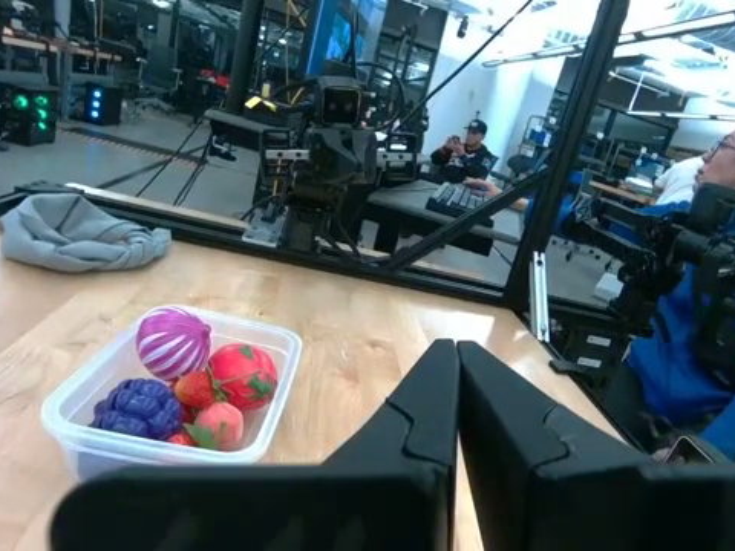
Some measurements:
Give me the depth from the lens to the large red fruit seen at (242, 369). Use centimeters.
36.1 cm

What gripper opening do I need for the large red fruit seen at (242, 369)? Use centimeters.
4.1 cm

